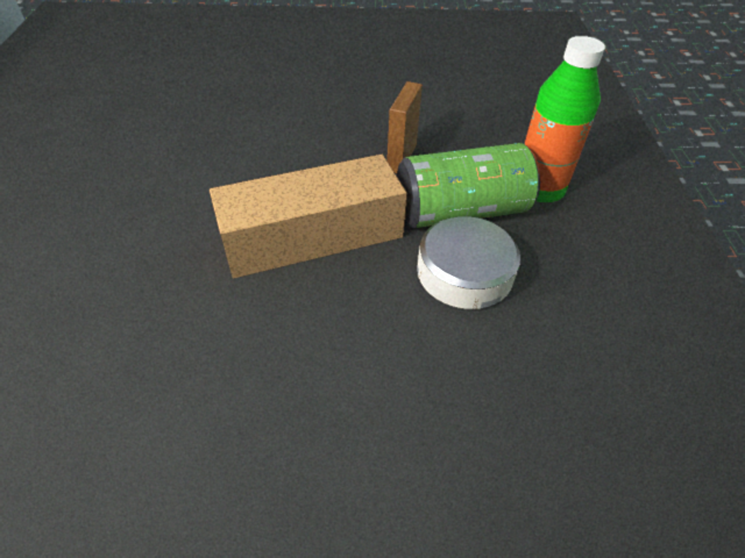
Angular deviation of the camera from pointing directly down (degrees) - 41°
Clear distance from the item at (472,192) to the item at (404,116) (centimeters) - 4 centimetres
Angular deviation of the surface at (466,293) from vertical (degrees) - 1°
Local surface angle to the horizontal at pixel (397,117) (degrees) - 89°
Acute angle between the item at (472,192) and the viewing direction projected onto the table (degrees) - 76°
